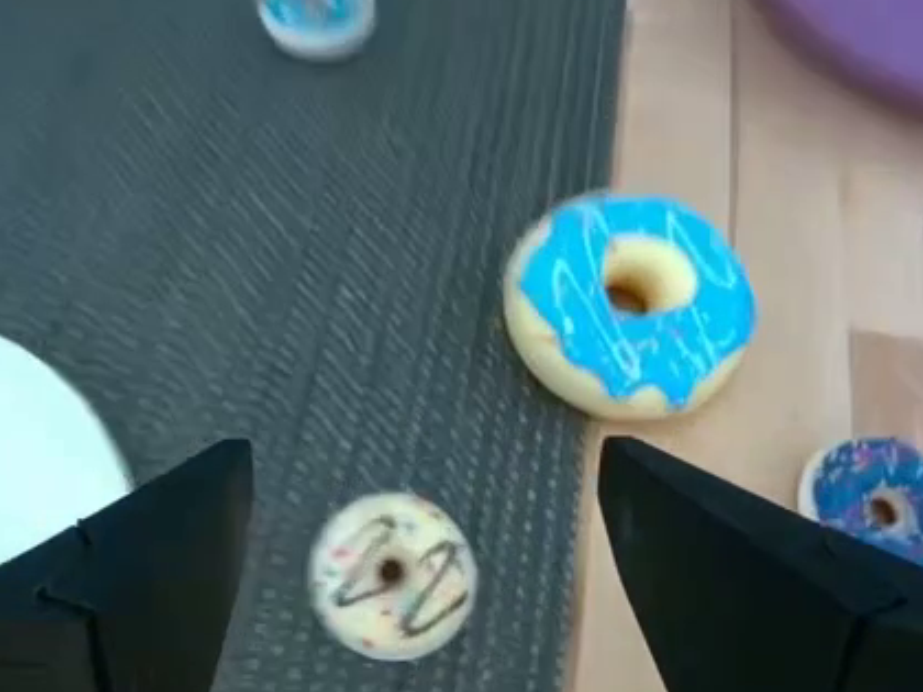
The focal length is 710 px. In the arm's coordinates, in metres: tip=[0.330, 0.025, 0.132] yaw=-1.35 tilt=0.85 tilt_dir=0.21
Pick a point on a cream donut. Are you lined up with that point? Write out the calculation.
Cream donut: at (396, 574)
Going straight down, the gripper lands at: (403, 597)
Offset right in the picture ≈ -0.003 m
Offset up in the picture ≈ 0.007 m
Picture right, in the arm's axes = (cos(yaw), sin(yaw)) = (cos(-1.35), sin(-1.35)) = (0.219, -0.976)
Picture up, in the arm's axes = (-sin(yaw), cos(yaw)) = (0.976, 0.219)
Move = offset right × picture right + offset up × picture up = -0.003 × (0.219, -0.976) + 0.007 × (0.976, 0.219) = (0.006, 0.004) m
Target = tip + move = (0.330, 0.025) + (0.006, 0.004) = (0.336, 0.029) m
Distance to move = √(0.006² + 0.004²) = 0.007 m
Lined up (within 0.02 m)? 0.007 < 0.02, so yes
